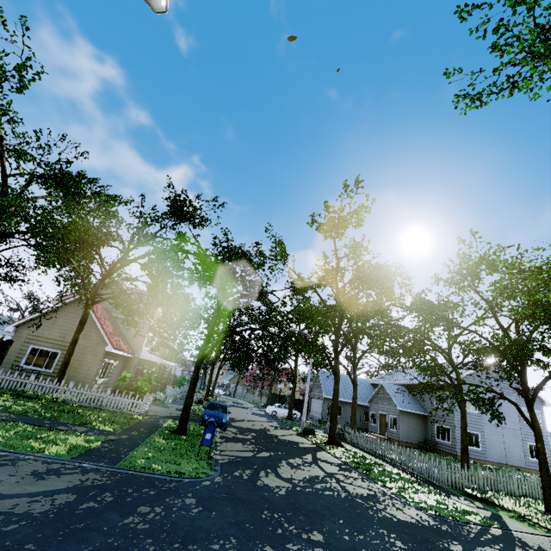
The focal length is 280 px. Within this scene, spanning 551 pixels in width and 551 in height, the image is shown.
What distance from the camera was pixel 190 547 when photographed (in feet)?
15.9

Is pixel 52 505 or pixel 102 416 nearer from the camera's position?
pixel 52 505

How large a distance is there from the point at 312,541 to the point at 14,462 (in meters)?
7.48

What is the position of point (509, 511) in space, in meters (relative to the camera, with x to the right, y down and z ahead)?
(9.66, 9.76, 11.38)

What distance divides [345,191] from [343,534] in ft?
48.3

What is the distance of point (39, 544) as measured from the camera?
4211 mm

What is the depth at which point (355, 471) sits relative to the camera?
44.1 feet

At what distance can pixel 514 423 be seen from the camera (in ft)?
85.7

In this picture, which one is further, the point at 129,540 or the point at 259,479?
the point at 259,479

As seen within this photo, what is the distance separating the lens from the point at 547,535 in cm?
936

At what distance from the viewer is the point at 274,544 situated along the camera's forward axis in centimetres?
550

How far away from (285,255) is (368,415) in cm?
2664

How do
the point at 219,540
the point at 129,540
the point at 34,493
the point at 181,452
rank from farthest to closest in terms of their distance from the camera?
the point at 181,452 > the point at 34,493 > the point at 219,540 > the point at 129,540

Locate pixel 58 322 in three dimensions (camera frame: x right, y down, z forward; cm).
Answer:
(-1536, 333, 1955)

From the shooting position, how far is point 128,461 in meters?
8.22

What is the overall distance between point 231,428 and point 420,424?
2060cm

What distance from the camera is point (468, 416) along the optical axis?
83.6ft

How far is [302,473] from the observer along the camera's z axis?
11180mm

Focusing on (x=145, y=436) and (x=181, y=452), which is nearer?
(x=181, y=452)

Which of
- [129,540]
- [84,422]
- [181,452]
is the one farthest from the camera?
[84,422]

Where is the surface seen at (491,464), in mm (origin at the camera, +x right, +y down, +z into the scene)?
(19057, 16698, 24344)

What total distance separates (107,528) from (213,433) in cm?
594

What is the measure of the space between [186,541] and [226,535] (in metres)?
0.85
